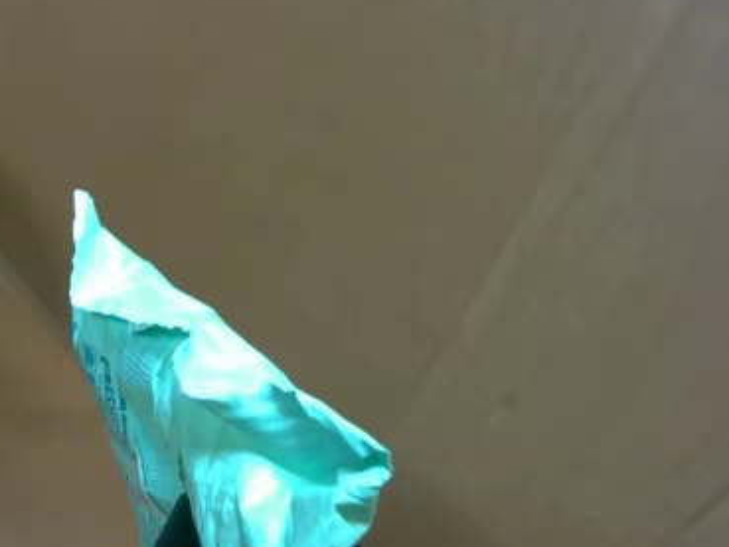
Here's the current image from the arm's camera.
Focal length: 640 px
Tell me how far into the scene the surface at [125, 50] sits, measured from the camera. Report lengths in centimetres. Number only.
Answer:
42.5
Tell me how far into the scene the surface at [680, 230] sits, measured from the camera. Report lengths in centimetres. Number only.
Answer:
28.0
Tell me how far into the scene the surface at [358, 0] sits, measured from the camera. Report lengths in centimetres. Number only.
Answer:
32.3
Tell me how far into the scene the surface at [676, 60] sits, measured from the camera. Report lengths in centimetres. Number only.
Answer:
26.2
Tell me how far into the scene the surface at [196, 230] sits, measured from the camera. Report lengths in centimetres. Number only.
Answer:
44.0
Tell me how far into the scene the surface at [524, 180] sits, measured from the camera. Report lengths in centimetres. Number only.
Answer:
30.7
